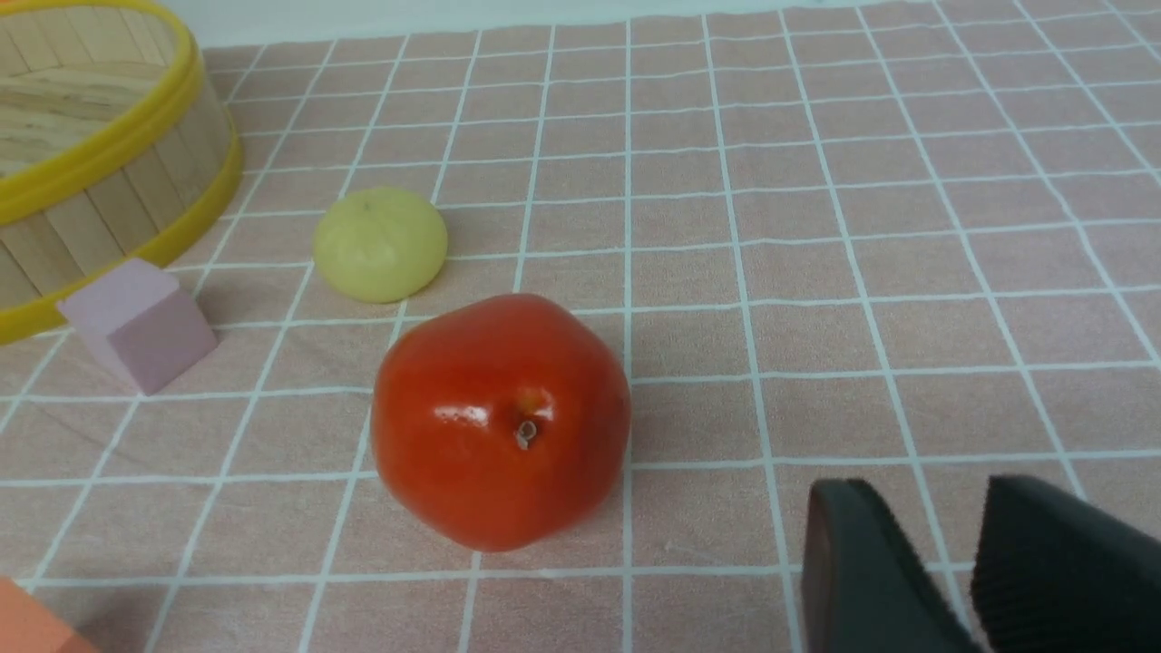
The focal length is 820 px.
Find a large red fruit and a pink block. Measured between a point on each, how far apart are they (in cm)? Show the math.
Large red fruit: at (502, 411), depth ~ 21.8 cm
Pink block: at (139, 323), depth ~ 31.0 cm
Offset across the image ~ 14.9 cm
Depth offset = 31.0 - 21.8 = 9.2 cm
Straight-line distance = sqrt(offset across the image**2 + depth offset**2) = sqrt(14.9**2 + 9.2**2) = 17.5 cm
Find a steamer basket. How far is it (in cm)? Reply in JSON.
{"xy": [119, 137], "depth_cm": 35.2}
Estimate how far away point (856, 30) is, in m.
0.50
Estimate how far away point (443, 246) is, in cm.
36.0
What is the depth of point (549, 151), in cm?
43.6
